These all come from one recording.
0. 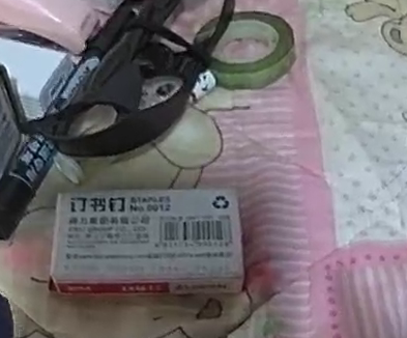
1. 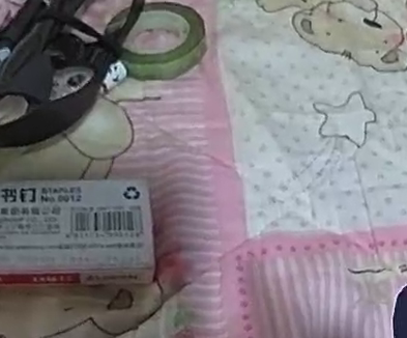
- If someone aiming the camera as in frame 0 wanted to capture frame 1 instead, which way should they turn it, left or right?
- right
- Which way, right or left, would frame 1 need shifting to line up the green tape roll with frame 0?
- right
